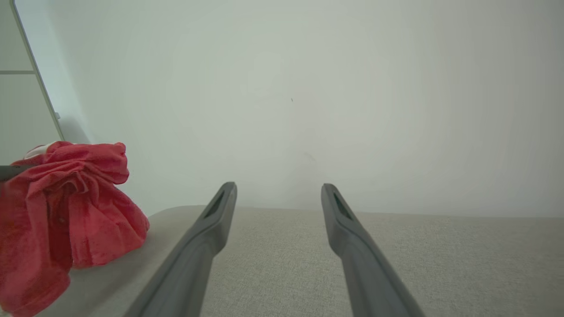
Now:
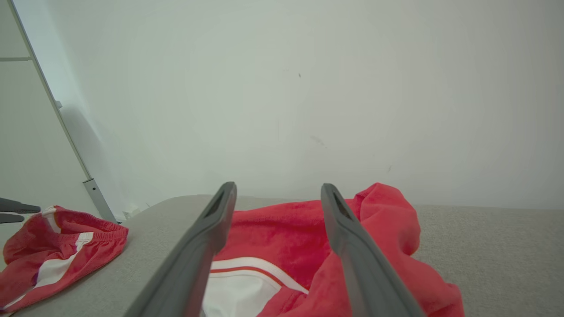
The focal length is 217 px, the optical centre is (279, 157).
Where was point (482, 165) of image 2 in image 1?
[451, 178]
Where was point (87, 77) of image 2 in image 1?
[89, 90]
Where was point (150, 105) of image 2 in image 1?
[151, 119]
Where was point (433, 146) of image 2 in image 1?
[409, 161]
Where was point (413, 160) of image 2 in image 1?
[393, 173]
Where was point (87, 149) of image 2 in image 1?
hidden
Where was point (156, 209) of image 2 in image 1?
[157, 218]
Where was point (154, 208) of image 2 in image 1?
[155, 217]
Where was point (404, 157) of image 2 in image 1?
[385, 171]
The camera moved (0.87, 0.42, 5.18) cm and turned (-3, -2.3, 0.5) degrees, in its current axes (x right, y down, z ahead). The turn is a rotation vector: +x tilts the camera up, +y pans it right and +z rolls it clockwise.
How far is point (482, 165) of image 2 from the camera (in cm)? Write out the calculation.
In image 1: (451, 178)
Lens distortion: too large to triangulate
Depth ≈ 40.3 cm
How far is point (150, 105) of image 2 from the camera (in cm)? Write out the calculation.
In image 1: (151, 119)
Lens distortion: small
Without the rotation = (151, 119) rotated by (3, 2.3, -0.5) degrees = (161, 109)
Disparity in x = 161 − 150 = 11 px
Pixels from centre = 161 − 279 = -118 px
Depth = (focal length × move right − pixels from centre × move ahead) ÷ disparity = (217 × 0.87 − (-118) × 5.18) ÷ 11 = (188.79 − (-611.24)) ÷ 11 = 800.03 ÷ 11 = 72.7 cm
